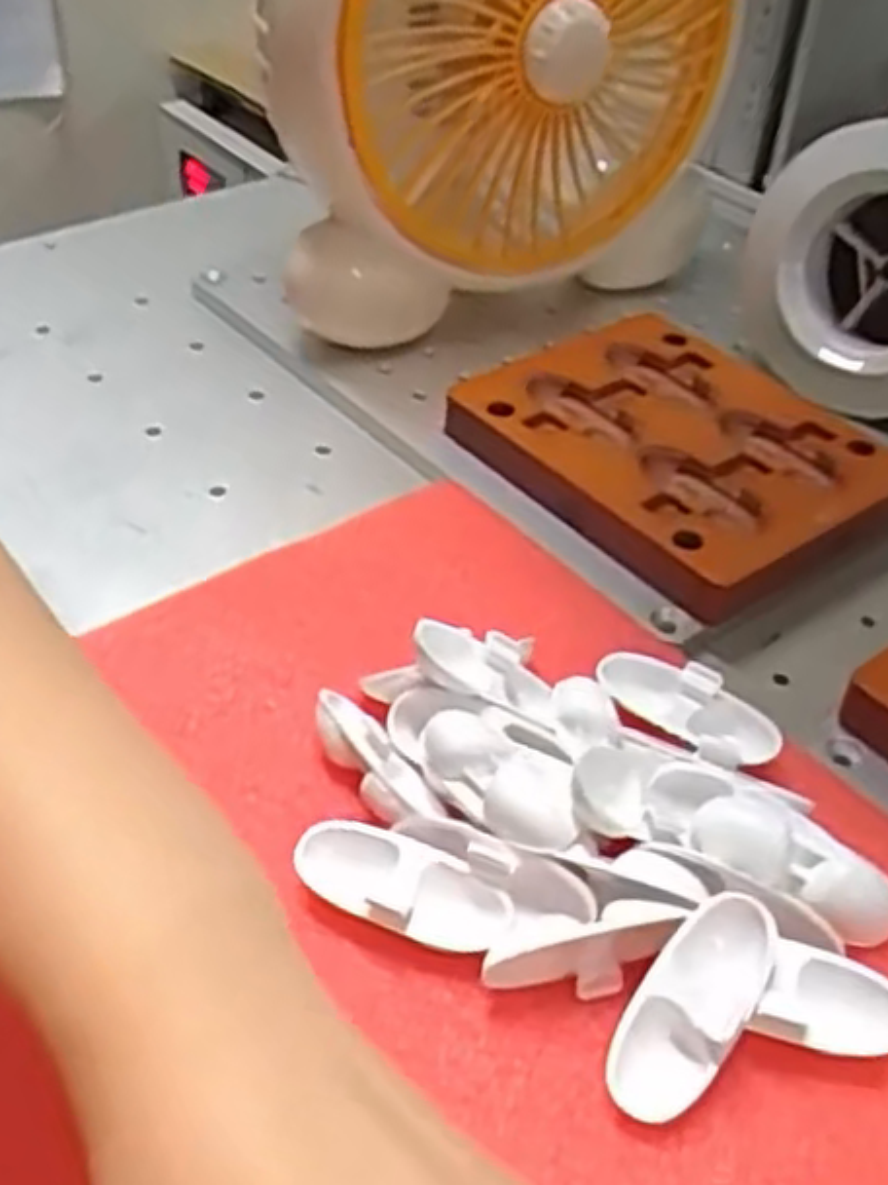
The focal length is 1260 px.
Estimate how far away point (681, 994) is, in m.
0.30
